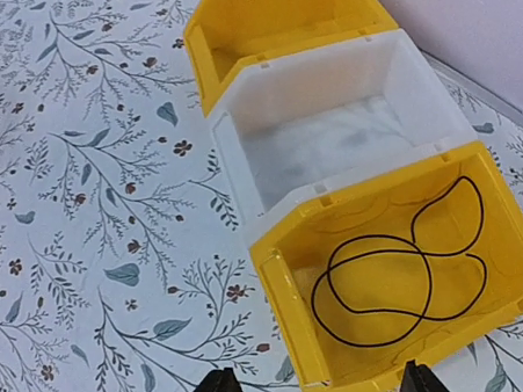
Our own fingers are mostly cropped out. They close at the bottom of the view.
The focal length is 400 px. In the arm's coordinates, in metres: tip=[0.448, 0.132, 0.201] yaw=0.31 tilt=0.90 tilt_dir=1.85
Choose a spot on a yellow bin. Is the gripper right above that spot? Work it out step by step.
Yellow bin: at (471, 220)
Where the gripper would land: (307, 374)
Error right in the image ≈ 0.130 m
Error up in the image ≈ 0.108 m
Image right, in the arm's axes = (cos(yaw), sin(yaw)) = (cos(0.31), sin(0.31)) = (0.952, 0.305)
Image up, in the arm's axes = (-sin(yaw), cos(yaw)) = (-0.305, 0.952)
Move = error right × image right + error up × image up = 0.130 × (0.952, 0.305) + 0.108 × (-0.305, 0.952) = (0.091, 0.142) m
Target = tip + move = (0.448, 0.132) + (0.091, 0.142) = (0.539, 0.274) m
Length of the move = √(0.091² + 0.142²) = 0.169 m
Lined up (within 0.02 m)? 0.169 ≥ 0.02, so no
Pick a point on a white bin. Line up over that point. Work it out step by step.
White bin: at (309, 124)
Where the gripper would land: (307, 374)
Error right in the image ≈ 0.004 m
Error up in the image ≈ 0.213 m
Image right, in the arm's axes = (cos(yaw), sin(yaw)) = (cos(0.31), sin(0.31)) = (0.952, 0.305)
Image up, in the arm's axes = (-sin(yaw), cos(yaw)) = (-0.305, 0.952)
Move = error right × image right + error up × image up = 0.004 × (0.952, 0.305) + 0.213 × (-0.305, 0.952) = (-0.061, 0.204) m
Target = tip + move = (0.448, 0.132) + (-0.061, 0.204) = (0.387, 0.336) m
Length of the move = √((-0.061)² + 0.204²) = 0.213 m
Lined up before moving (within 0.02 m)? 0.213 ≥ 0.02, so no
